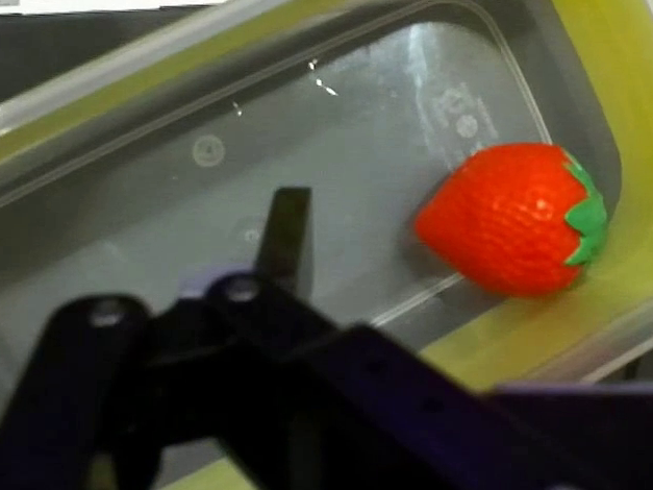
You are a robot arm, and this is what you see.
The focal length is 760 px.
Determine the physical width of the red toy strawberry.
roughly 4.2 centimeters
